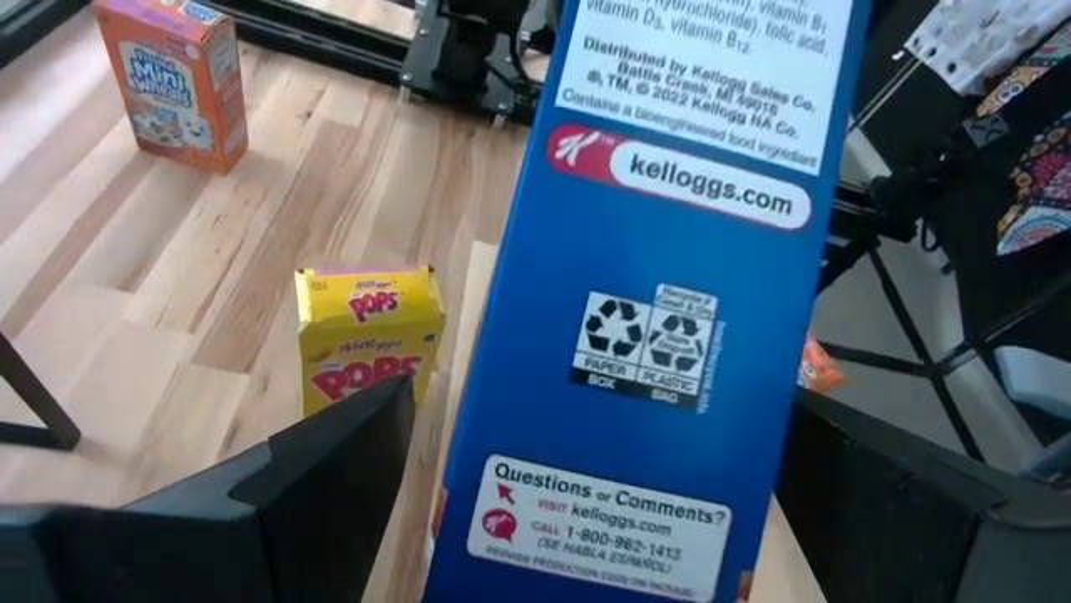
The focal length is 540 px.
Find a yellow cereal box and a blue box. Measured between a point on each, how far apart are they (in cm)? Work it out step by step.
Yellow cereal box: at (370, 312), depth ≈ 27.2 cm
Blue box: at (623, 419), depth ≈ 7.1 cm
Difference in the image plane ≈ 9.6 cm
Depth difference = 27.2 − 7.1 = 20.1 cm
Total distance = √(difference in the image plane² + depth difference²) = √(9.6² + 20.1²) = 22.3 cm
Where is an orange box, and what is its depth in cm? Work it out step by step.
Position in the image: (169, 36)
Edge pixels: (122, 91), (239, 76)
Size in pixels = √((239 − 122)² + (91 − 76)²) = 118 px
Physical size ≈ 8.3 cm
Depth = focal length × physical size ÷ size in pixels = 540 × 8.3 ÷ 118 = 38.0 cm
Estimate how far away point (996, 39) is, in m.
2.490
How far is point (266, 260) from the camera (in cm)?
41.8
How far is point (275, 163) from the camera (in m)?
0.481
